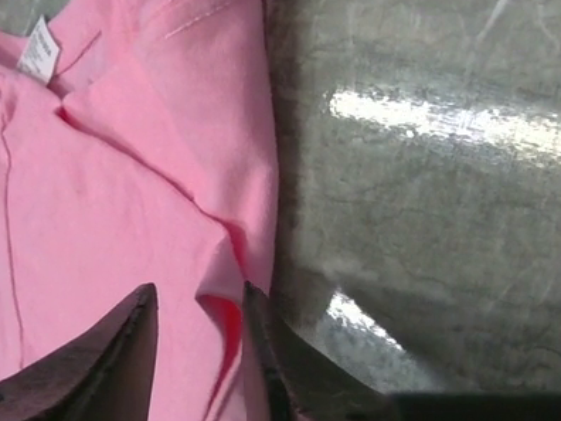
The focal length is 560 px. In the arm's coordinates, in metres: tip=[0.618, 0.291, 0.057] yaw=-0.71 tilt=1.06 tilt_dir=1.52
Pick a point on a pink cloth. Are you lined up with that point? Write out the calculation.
Pink cloth: pixel (114, 177)
Where the gripper would land if it went straight down: (226, 291)
Offset right in the picture ≈ -0.072 m
Offset up in the picture ≈ 0.030 m
Picture right, in the arm's axes = (cos(yaw), sin(yaw)) = (cos(-0.71), sin(-0.71)) = (0.758, -0.652)
Picture up, in the arm's axes = (-sin(yaw), cos(yaw)) = (0.652, 0.758)
Move = offset right × picture right + offset up × picture up = -0.072 × (0.758, -0.652) + 0.030 × (0.652, 0.758) = (-0.035, 0.070) m
Target = tip + move = (0.618, 0.291) + (-0.035, 0.070) = (0.583, 0.361) m
Length of the move = √((-0.035)² + 0.070²) = 0.078 m
Lined up (within 0.02 m)? 0.078 ≥ 0.02, so no
